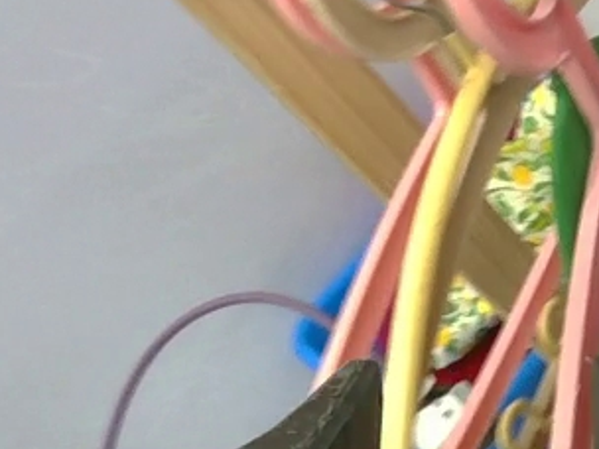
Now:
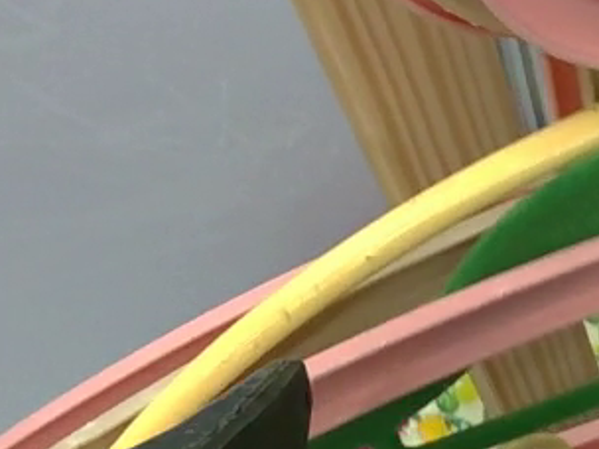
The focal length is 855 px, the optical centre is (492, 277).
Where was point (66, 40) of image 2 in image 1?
[120, 65]
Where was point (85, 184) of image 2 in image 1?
[162, 161]
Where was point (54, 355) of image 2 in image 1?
[177, 286]
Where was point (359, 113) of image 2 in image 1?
[266, 82]
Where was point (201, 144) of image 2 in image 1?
[233, 112]
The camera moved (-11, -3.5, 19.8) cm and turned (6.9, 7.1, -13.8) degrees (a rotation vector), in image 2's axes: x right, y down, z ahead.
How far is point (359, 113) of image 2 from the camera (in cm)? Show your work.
In image 1: (266, 82)
Lens distortion: small
Corrected for the turn = (266, 82) rotated by (-6.9, -7.1, 13.8) degrees = (199, 120)
Parallax in x = 199 − 359 = -160 px
Pixels from centre = 199 − 492 = -293 px
Depth = (focal length × move right − pixels from centre × move ahead) / parallax = (855 × (-11) − (-293) × 19.8) / (-160) = (-9405 − (-5801.4)) / (-160) = -3603.6 / (-160) = 22.5 cm
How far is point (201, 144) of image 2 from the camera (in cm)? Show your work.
In image 1: (233, 112)
Lens distortion: small
Corrected for the turn = (233, 112) rotated by (-6.9, -7.1, 13.8) degrees = (156, 140)
Parallax in x = 156 − 201 = -45 px
Pixels from centre = 156 − 492 = -336 px
Depth = (focal length × move right − pixels from centre × move ahead) / parallax = (855 × (-11) − (-336) × 19.8) / (-45) = (-9405 − (-6652.8)) / (-45) = -2752.2 / (-45) = 61.2 cm
